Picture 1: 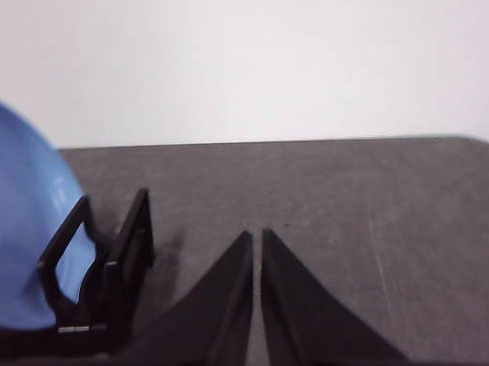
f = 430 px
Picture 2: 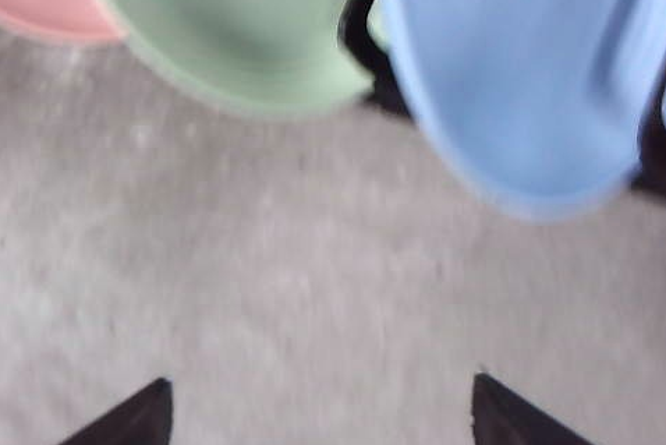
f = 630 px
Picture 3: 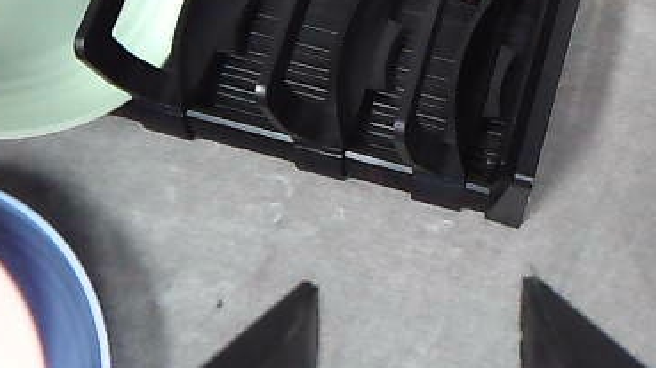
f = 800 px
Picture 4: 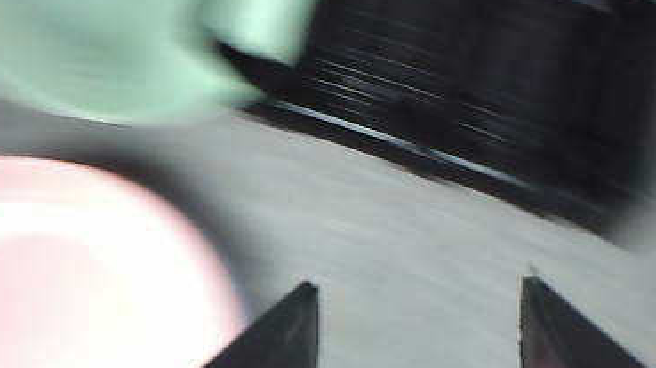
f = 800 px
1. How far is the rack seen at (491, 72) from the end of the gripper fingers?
25.1 cm.
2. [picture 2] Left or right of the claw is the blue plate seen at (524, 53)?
Right.
